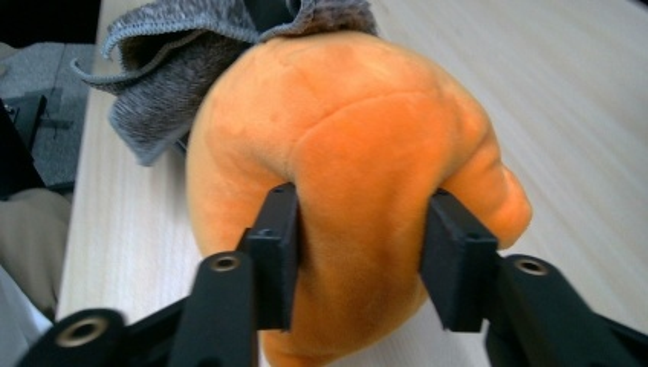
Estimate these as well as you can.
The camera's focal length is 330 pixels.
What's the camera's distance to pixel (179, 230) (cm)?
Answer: 19.3 cm or so.
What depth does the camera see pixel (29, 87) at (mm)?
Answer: I'd say 1243 mm.
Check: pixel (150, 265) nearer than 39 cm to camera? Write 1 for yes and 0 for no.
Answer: 1
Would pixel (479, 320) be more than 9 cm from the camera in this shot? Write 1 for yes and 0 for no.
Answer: 0
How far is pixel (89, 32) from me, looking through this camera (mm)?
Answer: I'd estimate 1150 mm.
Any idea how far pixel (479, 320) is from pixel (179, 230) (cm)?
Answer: Estimated: 16.8 cm.
